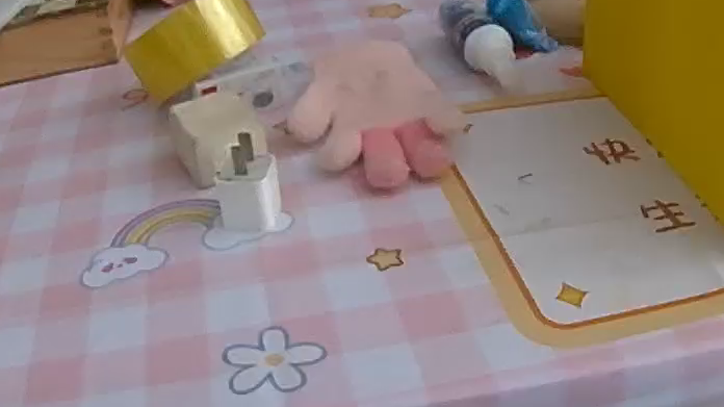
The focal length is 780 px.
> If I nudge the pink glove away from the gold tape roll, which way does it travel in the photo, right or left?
right
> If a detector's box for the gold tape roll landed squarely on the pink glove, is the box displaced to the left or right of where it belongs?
right
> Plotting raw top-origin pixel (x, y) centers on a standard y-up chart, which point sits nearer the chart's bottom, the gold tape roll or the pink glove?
the gold tape roll
